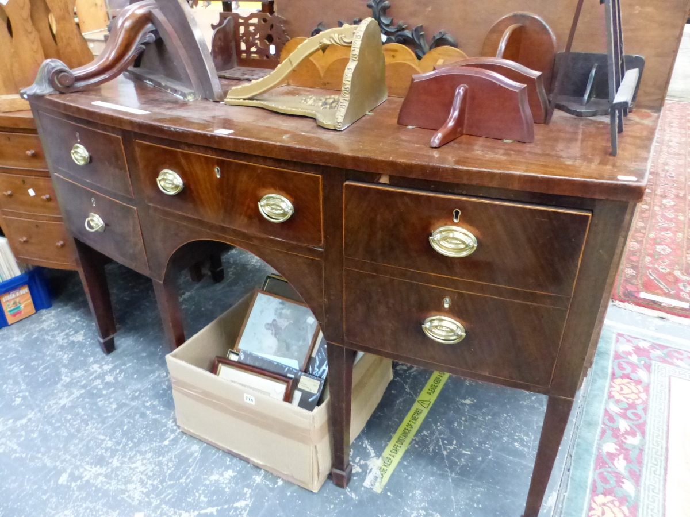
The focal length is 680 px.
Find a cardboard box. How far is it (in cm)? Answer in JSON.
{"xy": [259, 412], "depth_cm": 166.8}
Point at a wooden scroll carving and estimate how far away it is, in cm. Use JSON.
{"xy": [318, 104], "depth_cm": 153.4}
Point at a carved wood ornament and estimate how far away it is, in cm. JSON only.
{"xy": [468, 106], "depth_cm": 135.5}
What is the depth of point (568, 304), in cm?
123.8
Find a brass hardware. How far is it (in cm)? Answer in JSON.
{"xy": [453, 241], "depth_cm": 124.8}
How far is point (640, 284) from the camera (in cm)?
260.6
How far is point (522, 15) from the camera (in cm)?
156.9
